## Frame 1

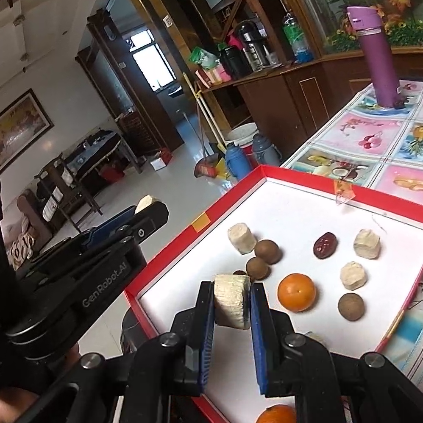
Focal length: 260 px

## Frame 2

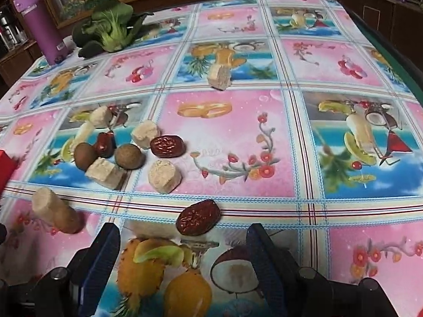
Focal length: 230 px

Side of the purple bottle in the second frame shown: left.
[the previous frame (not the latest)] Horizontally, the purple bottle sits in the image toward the right.
